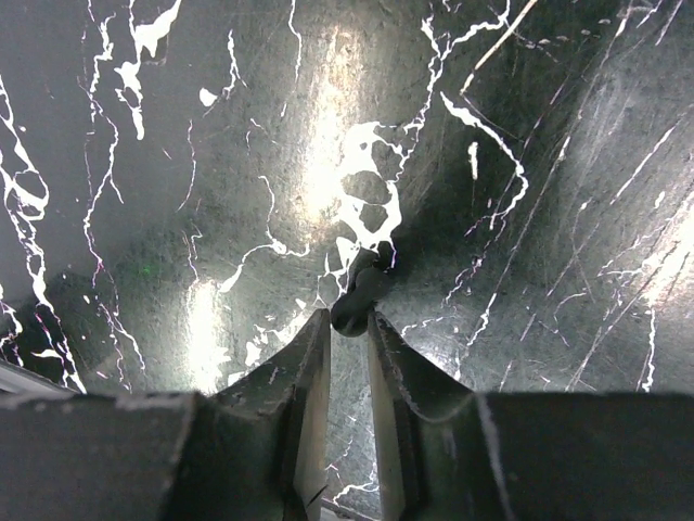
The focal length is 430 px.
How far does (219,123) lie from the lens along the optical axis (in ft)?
0.48

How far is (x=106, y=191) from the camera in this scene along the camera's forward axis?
0.18m

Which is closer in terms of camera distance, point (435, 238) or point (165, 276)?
point (435, 238)

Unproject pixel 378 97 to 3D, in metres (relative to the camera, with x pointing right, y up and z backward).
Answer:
(0.008, 0.050, -0.127)

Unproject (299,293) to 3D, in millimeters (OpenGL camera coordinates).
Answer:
(-21, -11, -171)

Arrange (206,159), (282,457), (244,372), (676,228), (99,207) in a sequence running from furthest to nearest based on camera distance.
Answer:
1. (244,372)
2. (99,207)
3. (206,159)
4. (676,228)
5. (282,457)

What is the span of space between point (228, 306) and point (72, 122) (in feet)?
0.31

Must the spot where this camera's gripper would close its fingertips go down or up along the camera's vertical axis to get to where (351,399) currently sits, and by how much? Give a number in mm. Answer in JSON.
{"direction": "down", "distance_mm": 41}

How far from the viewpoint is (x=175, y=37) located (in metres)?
0.14

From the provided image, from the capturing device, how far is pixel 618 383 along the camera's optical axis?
0.15 meters

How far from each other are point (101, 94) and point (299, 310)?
0.11 metres

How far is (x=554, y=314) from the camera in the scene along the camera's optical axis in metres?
0.14

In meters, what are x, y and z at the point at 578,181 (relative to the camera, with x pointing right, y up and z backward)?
(0.065, 0.024, -0.121)

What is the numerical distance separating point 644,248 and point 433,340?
0.07 metres

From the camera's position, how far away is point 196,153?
0.15 meters

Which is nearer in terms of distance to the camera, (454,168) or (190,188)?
(454,168)

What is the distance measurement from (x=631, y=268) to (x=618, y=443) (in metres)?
0.12

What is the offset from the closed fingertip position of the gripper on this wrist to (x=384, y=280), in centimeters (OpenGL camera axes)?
(1.4, 1.4, -0.5)

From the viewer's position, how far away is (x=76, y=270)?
0.21 meters

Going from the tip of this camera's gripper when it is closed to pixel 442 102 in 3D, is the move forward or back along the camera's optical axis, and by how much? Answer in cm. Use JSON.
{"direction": "back", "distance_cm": 2.7}

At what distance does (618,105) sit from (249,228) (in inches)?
4.90

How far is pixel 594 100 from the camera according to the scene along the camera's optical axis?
11.1cm

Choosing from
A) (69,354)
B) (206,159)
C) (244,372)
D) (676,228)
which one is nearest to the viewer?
(676,228)

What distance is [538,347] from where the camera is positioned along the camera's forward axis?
0.493 feet

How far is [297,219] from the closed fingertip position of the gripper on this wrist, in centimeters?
4.0

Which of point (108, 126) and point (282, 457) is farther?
point (108, 126)

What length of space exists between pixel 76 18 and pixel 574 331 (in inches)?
7.90
